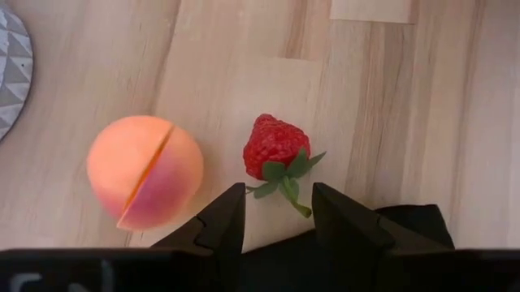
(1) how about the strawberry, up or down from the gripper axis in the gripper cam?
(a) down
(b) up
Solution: b
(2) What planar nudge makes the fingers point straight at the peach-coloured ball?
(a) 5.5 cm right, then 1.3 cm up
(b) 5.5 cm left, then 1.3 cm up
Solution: b
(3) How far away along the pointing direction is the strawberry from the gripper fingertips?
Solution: 0.9 cm
